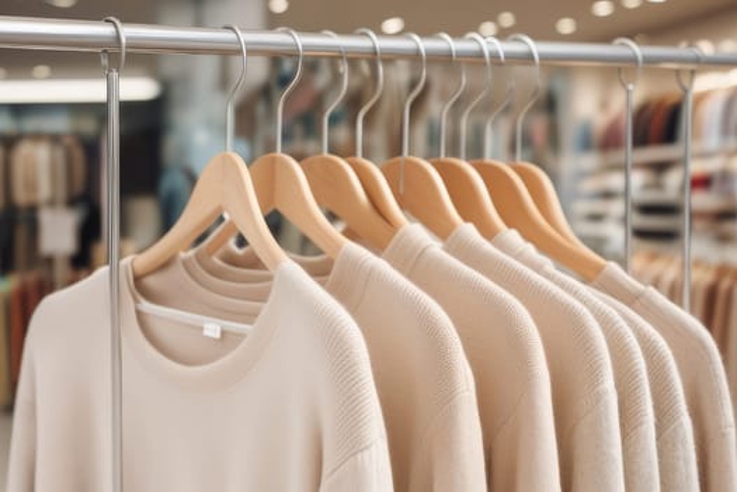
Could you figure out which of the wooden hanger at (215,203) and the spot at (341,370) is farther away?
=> The wooden hanger at (215,203)
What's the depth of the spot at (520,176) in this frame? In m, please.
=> About 1.737m
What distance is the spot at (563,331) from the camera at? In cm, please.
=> About 143.6cm
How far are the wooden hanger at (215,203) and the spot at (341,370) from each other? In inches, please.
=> About 11.6in
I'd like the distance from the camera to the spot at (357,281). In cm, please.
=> About 142.9cm
